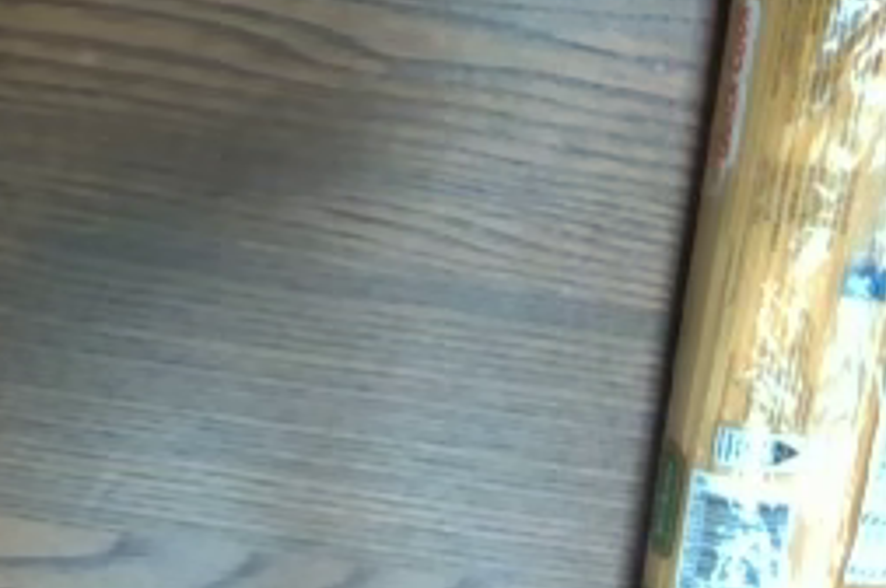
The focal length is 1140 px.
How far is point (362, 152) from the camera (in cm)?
29.8
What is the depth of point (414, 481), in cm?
32.4
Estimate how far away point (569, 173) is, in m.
0.30
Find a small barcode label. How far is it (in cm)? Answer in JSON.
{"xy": [733, 568], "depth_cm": 30.0}
